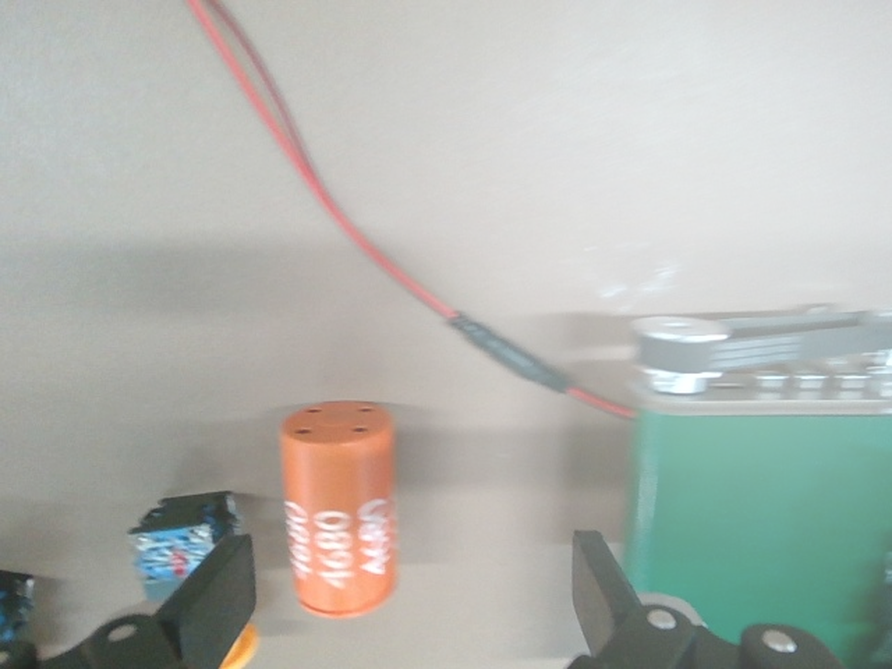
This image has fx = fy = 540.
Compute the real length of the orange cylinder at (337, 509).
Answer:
0.089 metres.
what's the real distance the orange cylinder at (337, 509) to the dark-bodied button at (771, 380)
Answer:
0.165 metres.
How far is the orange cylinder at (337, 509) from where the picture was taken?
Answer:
0.210 metres.
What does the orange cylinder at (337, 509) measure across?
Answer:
0.043 metres.
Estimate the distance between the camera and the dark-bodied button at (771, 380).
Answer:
0.184 metres.
